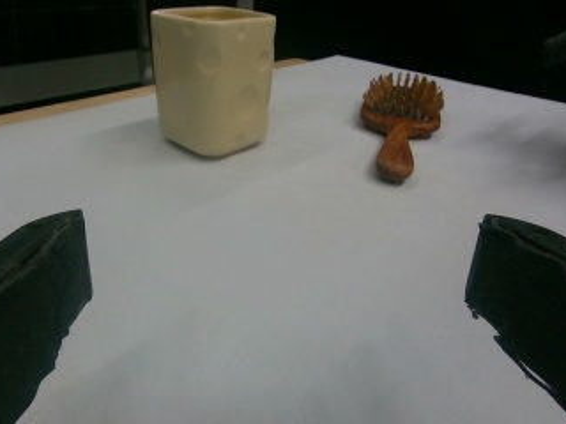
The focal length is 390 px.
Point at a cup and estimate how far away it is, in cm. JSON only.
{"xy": [213, 39], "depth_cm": 27.9}
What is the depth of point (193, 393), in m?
0.158
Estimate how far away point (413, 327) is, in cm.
19.0
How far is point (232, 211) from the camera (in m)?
0.271
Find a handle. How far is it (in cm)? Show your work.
Location: (395, 154)
Edges: (379, 151), (411, 151)
Apparent size = 411 - 379 = 32 px
Actual size: about 2.8 cm
Depth = focal length * actual size / apparent size = 390 * 2.8 / 32 = 34.1 cm
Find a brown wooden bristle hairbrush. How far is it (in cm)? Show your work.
Location: (402, 105)
Edges: (362, 120), (430, 132)
Apparent size = sqrt((430 - 362)^2 + (132 - 120)^2) = 69 px
Actual size: about 6.8 cm
Depth = focal length * actual size / apparent size = 390 * 6.8 / 69 = 38.4 cm
